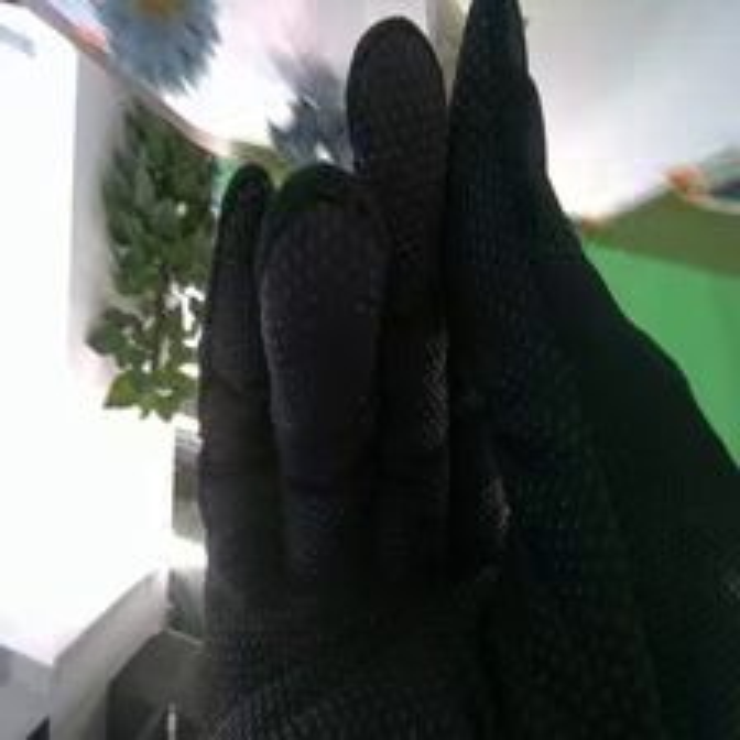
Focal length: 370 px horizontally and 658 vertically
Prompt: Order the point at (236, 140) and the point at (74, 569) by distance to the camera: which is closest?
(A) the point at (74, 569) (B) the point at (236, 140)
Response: B

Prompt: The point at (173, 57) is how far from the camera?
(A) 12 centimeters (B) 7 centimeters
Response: A

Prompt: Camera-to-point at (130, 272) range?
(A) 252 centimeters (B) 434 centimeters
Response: A

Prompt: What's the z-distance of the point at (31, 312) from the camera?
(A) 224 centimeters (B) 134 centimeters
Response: A

